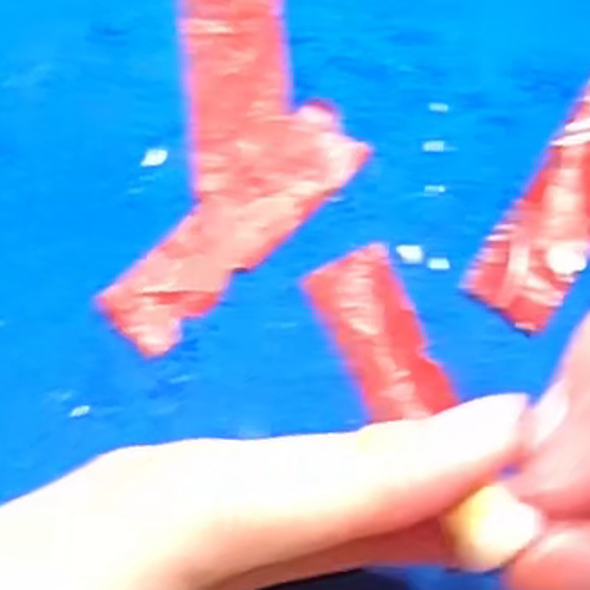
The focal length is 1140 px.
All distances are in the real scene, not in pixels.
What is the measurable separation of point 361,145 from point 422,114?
0.014 metres

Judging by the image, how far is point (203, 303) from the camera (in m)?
0.215

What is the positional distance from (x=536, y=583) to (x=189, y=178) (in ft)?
0.362

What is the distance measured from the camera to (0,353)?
0.690 feet

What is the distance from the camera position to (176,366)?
212 mm

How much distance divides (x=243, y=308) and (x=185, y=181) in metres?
0.028

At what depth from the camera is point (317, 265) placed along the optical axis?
220 mm

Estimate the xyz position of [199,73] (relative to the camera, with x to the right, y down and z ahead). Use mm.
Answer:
(-19, -44, 233)

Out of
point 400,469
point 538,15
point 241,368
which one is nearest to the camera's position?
point 400,469

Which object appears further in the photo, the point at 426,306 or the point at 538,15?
the point at 538,15

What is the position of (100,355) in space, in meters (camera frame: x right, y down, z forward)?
(-0.036, 0.011, 0.211)

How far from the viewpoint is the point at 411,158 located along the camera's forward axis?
0.229m

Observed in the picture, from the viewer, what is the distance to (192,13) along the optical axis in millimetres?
237

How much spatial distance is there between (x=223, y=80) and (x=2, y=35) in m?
0.046

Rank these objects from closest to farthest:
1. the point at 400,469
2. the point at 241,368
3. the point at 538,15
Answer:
the point at 400,469 → the point at 241,368 → the point at 538,15

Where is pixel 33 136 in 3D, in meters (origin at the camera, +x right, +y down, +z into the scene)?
(-0.052, -0.031, 0.227)

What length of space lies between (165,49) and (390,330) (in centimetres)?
7.3

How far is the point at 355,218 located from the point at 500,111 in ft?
0.120

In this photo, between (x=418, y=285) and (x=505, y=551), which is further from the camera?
(x=418, y=285)

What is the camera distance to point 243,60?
0.766ft

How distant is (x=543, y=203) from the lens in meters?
0.224

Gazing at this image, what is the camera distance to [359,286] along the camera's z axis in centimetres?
21.9

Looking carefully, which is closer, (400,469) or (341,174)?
(400,469)
